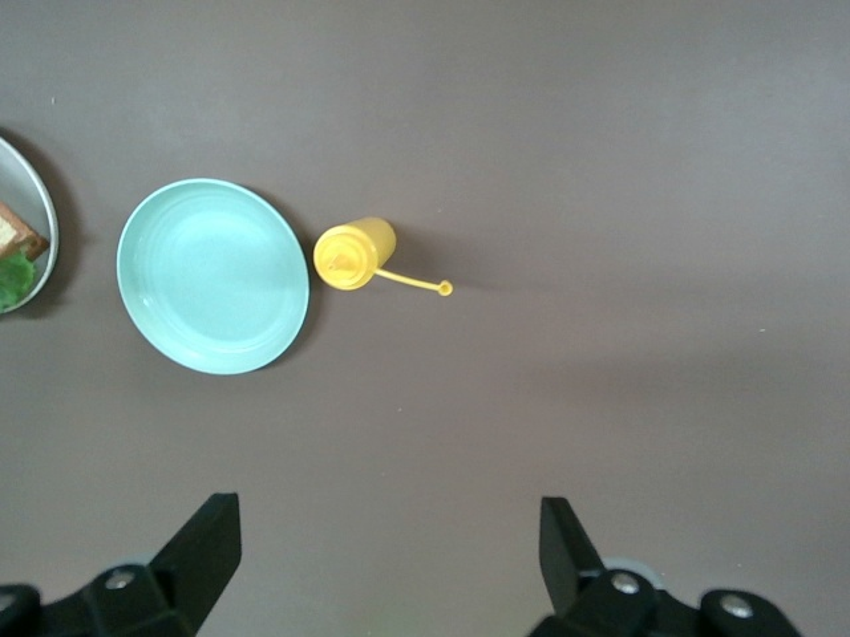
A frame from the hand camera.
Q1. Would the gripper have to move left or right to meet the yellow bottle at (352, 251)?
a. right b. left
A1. b

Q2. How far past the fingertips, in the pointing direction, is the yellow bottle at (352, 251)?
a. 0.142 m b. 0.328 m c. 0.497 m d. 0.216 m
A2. d

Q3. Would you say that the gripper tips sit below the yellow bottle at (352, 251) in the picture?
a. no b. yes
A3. b

